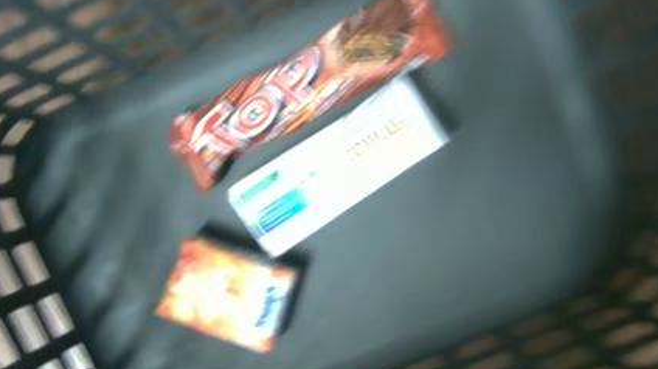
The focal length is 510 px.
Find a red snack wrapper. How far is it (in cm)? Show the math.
Position in the image: (391, 37)
Edge pixels: (187, 162), (434, 10)
Size in the image = √((434 − 187)² + (162 − 10)²) = 290 px
Physical size ≈ 17.7 cm
Depth = focal length × physical size / size in the image = 510 × 17.7 / 290 = 31.1 cm
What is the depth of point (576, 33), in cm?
30.4
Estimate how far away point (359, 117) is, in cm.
29.5
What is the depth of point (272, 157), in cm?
32.3
